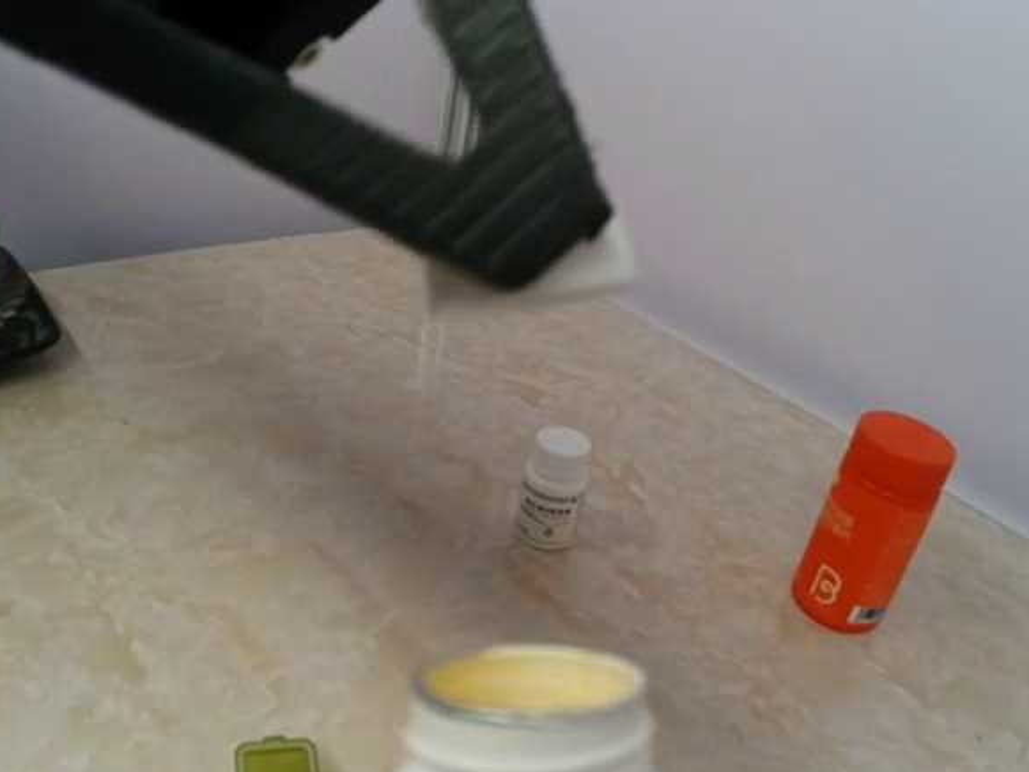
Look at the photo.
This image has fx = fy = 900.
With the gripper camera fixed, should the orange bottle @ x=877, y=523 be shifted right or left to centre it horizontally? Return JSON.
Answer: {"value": "left"}
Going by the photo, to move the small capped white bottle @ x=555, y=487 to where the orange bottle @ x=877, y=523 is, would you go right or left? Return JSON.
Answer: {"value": "right"}
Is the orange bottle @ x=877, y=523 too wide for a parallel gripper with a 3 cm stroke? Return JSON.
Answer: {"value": true}
